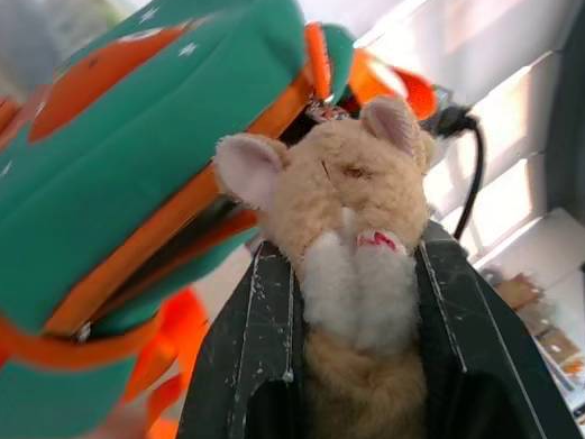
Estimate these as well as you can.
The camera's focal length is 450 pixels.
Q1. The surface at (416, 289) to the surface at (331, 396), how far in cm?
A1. About 2.1 cm

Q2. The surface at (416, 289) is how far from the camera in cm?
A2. About 6.9 cm

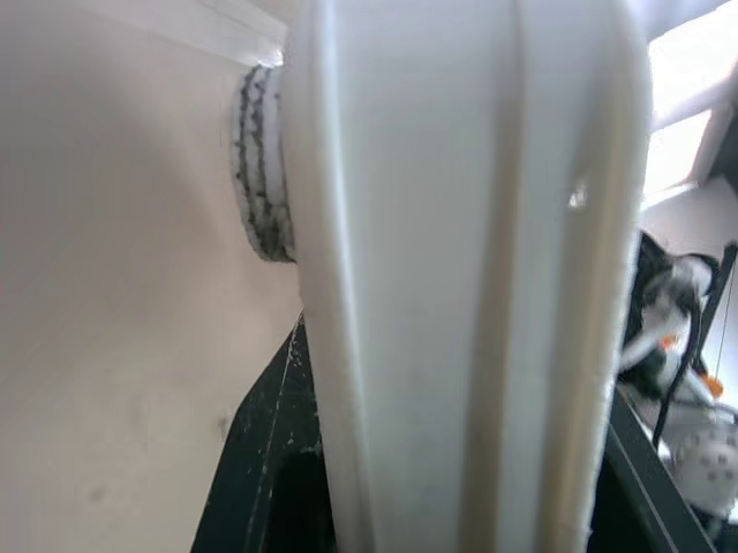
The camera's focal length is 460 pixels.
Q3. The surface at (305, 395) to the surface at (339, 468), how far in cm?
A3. About 1.2 cm

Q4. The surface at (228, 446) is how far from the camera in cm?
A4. About 6.2 cm

